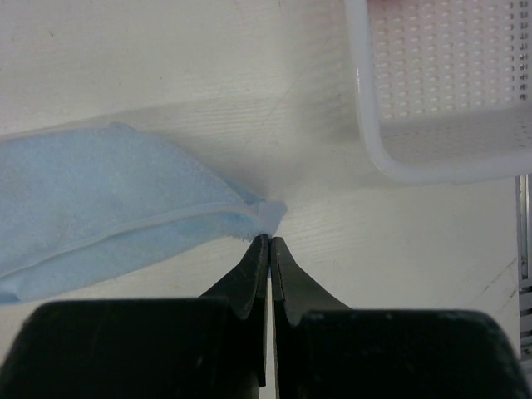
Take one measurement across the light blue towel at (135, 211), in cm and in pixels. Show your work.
True size ≈ 13.0 cm
Endpoints: (123, 125), (144, 265)
Size in pixels = √((144 - 123)² + (265 - 125)²) = 142 px
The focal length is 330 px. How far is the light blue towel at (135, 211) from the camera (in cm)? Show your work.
Depth = focal length × true size / size in pixels = 330 × 13.0 / 142 = 30.2 cm
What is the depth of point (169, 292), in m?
0.32
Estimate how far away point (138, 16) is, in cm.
27.4
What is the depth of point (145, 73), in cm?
28.2
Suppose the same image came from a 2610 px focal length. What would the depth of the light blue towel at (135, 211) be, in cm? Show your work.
Depth = focal length × true size / size in pixels = 2610 × 13.0 / 142 = 238.9 cm
